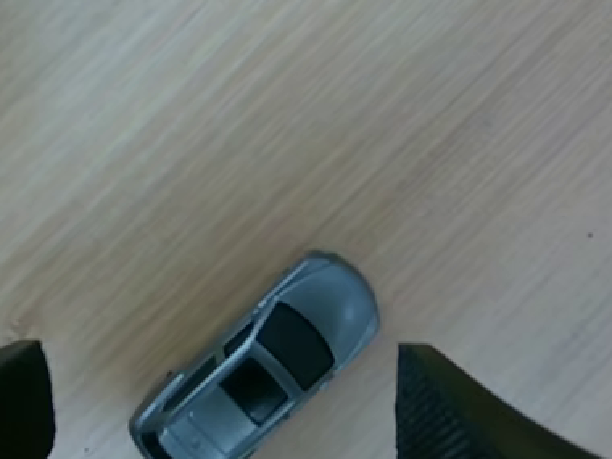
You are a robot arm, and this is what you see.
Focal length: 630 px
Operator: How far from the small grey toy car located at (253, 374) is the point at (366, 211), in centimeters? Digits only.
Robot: 5
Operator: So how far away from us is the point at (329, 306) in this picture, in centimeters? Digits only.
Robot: 15
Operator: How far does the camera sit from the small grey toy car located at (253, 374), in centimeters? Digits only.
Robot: 14
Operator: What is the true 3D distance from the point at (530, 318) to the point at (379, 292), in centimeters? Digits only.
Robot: 4
